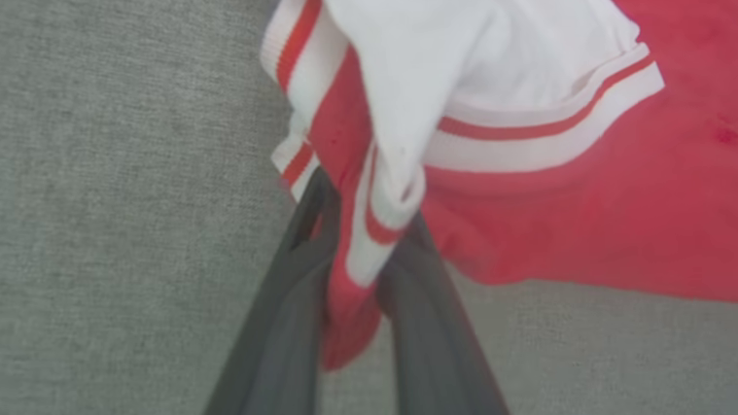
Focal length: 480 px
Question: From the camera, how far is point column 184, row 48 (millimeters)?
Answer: 155 millimeters

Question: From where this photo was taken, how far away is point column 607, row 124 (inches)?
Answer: 6.8 inches

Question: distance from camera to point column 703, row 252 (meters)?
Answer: 0.192 meters

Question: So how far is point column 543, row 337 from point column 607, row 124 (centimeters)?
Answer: 8.6 centimeters

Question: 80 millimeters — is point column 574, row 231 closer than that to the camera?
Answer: no

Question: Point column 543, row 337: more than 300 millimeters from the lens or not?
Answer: no

